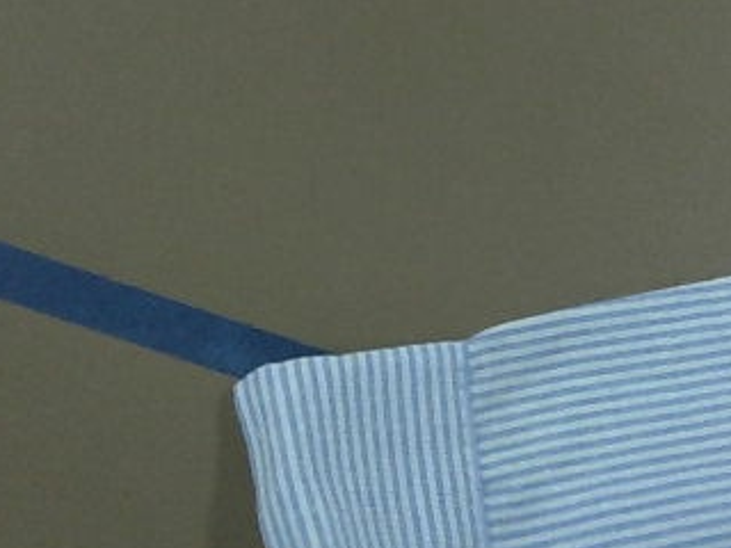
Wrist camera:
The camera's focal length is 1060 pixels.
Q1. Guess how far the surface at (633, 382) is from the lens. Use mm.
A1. Estimated at 187 millimetres.

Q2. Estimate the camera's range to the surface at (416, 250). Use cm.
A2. Close to 19.8 centimetres.

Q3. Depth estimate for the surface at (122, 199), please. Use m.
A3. Estimated at 0.194 metres.

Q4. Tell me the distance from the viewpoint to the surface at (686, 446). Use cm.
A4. Roughly 18.5 centimetres from the viewpoint.

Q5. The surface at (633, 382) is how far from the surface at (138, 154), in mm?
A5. Just about 99 millimetres.

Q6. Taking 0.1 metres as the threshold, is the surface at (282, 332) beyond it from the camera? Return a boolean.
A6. true

